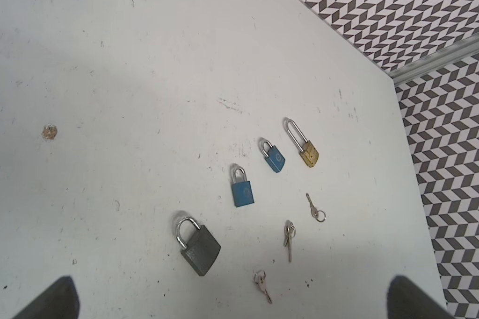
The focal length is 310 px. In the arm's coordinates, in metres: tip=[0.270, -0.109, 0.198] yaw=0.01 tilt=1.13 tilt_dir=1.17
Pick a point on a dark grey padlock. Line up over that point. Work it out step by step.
Dark grey padlock: at (199, 251)
Where the gripper would land: (50, 300)
Gap right in the picture: about 0.115 m
Gap up in the picture: about 0.038 m
Picture right, in the arm's axes = (cos(yaw), sin(yaw)) = (cos(0.01), sin(0.01)) = (1.000, 0.010)
Picture up, in the arm's axes = (-sin(yaw), cos(yaw)) = (-0.010, 1.000)
Move = gap right * picture right + gap up * picture up = 0.115 * (1.000, 0.010) + 0.038 * (-0.010, 1.000) = (0.115, 0.039) m
New position = tip + move = (0.270, -0.109) + (0.115, 0.039) = (0.385, -0.070) m
Distance to move = sqrt(0.115^2 + 0.039^2) = 0.121 m
Lined up before the move (within 0.02 m)? 0.121 >= 0.02, so no
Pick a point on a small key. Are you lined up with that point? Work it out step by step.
Small key: at (259, 275)
Where the gripper would land: (50, 300)
Gap right in the picture: about 0.201 m
Gap up in the picture: about 0.024 m
Picture right, in the arm's axes = (cos(yaw), sin(yaw)) = (cos(0.01), sin(0.01)) = (1.000, 0.010)
Picture up, in the arm's axes = (-sin(yaw), cos(yaw)) = (-0.010, 1.000)
Move = gap right * picture right + gap up * picture up = 0.201 * (1.000, 0.010) + 0.024 * (-0.010, 1.000) = (0.201, 0.026) m
New position = tip + move = (0.270, -0.109) + (0.201, 0.026) = (0.471, -0.083) m
Distance to move = sqrt(0.201^2 + 0.026^2) = 0.203 m
Lined up (within 0.02 m)? 0.203 >= 0.02, so no
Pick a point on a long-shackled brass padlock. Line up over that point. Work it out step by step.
Long-shackled brass padlock: at (309, 154)
Where the gripper would land: (50, 300)
Gap right in the picture: about 0.300 m
Gap up in the picture: about 0.176 m
Picture right, in the arm's axes = (cos(yaw), sin(yaw)) = (cos(0.01), sin(0.01)) = (1.000, 0.010)
Picture up, in the arm's axes = (-sin(yaw), cos(yaw)) = (-0.010, 1.000)
Move = gap right * picture right + gap up * picture up = 0.300 * (1.000, 0.010) + 0.176 * (-0.010, 1.000) = (0.298, 0.179) m
New position = tip + move = (0.270, -0.109) + (0.298, 0.179) = (0.568, 0.070) m
Distance to move = sqrt(0.298^2 + 0.179^2) = 0.348 m
Lined up before the move (within 0.02 m)? 0.348 >= 0.02, so no
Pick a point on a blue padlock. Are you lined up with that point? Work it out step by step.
Blue padlock: at (243, 197)
Where the gripper would land: (50, 300)
Gap right in the picture: about 0.174 m
Gap up in the picture: about 0.095 m
Picture right, in the arm's axes = (cos(yaw), sin(yaw)) = (cos(0.01), sin(0.01)) = (1.000, 0.010)
Picture up, in the arm's axes = (-sin(yaw), cos(yaw)) = (-0.010, 1.000)
Move = gap right * picture right + gap up * picture up = 0.174 * (1.000, 0.010) + 0.095 * (-0.010, 1.000) = (0.173, 0.097) m
New position = tip + move = (0.270, -0.109) + (0.173, 0.097) = (0.443, -0.012) m
Distance to move = sqrt(0.173^2 + 0.097^2) = 0.198 m
Lined up (within 0.02 m)? 0.198 >= 0.02, so no
